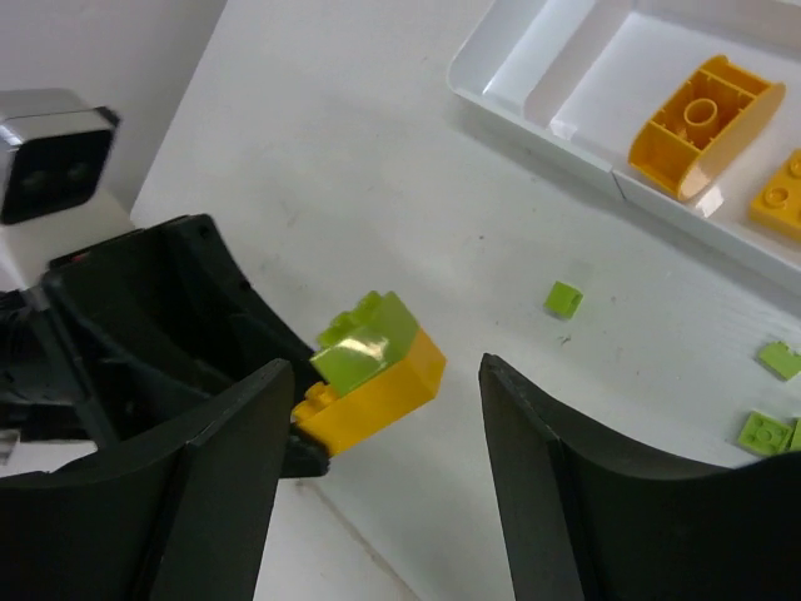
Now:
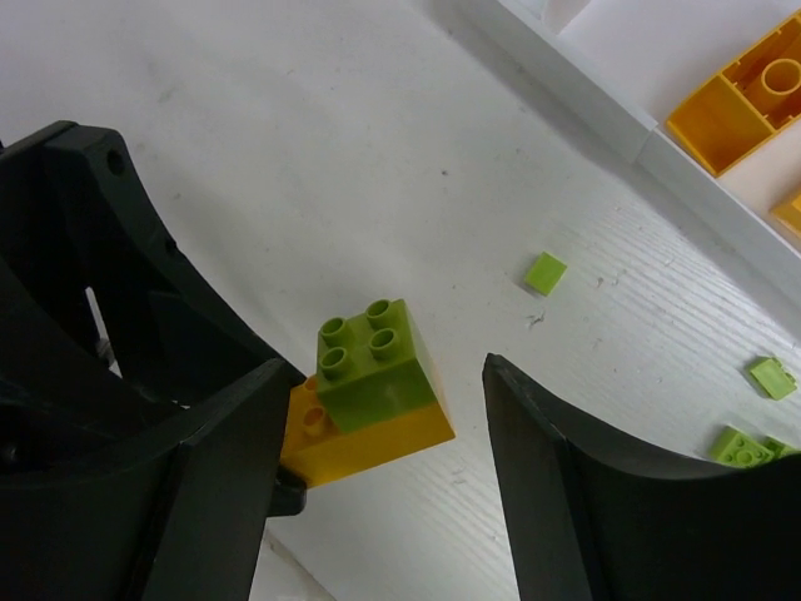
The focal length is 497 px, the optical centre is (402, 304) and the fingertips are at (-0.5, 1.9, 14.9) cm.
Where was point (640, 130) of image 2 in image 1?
[606, 175]
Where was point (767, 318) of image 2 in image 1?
[769, 308]
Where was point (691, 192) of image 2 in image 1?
[670, 214]
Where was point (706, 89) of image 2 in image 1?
[644, 134]
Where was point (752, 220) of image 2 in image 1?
[713, 227]
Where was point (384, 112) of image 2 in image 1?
[434, 202]
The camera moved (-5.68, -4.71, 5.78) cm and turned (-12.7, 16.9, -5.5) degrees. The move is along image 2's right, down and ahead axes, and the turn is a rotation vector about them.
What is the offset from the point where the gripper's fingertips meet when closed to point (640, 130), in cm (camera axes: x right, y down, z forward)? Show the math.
In image 1: (606, 175)
Lens distortion: small
Corrected for the turn = (606, 175) rotated by (12.7, -16.9, 5.5) degrees = (475, 77)
Disparity in x = 475 - 640 = -165 px
Pixels from centre = 475 - 402 = 73 px
Depth = (focal length * move right - pixels from centre * move ahead) / disparity = (497 * (-5.68) - 73 * 5.78) / (-165) = (-2822.96 - 421.94) / (-165) = -3244.9 / (-165) = 19.7 cm
Right of the camera = (x - centre x) * depth / focal length = (640 - 402) * 19.7 / 497 = 9.4 cm
Down from the camera = (y - centre y) * depth / focal length = (130 - 304) * 19.7 / 497 = -6.9 cm
Offset = (right, down, depth) - fingertips = (9.4, -6.9, 19.7) - (-0.5, 1.9, 14.9) = (9.9, -8.8, 4.8) cm
Would the fingertips close on that exact spot? no
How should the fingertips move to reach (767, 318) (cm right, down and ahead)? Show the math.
In image 1: (769, 308)
Lens distortion: small
Corrected for the turn = (769, 308) rotated by (12.7, -16.9, 5.5) degrees = (585, 228)
Disparity in x = 585 - 767 = -182 px
Pixels from centre = 585 - 402 = 183 px
Depth = (focal length * move right - pixels from centre * move ahead) / disparity = (497 * (-5.68) - 183 * 5.78) / (-182) = (-2822.96 - 1057.74) / (-182) = -3880.7 / (-182) = 21.3 cm
Right of the camera ~ 15.9 cm
Down from the camera ~ 0.6 cm
Offset = (right, down, depth) - fingertips = (15.9, 0.6, 21.3) - (-0.5, 1.9, 14.9) = (16.4, -1.3, 6.4) cm
Would the fingertips close on that exact spot? no
